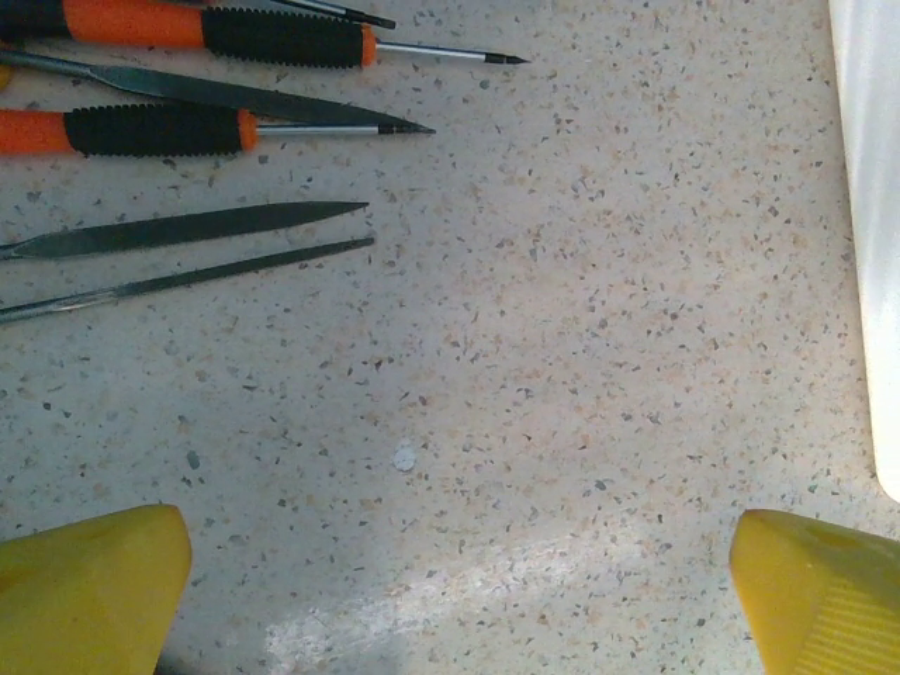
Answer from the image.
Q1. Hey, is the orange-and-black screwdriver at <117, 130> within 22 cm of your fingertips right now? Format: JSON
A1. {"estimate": true}

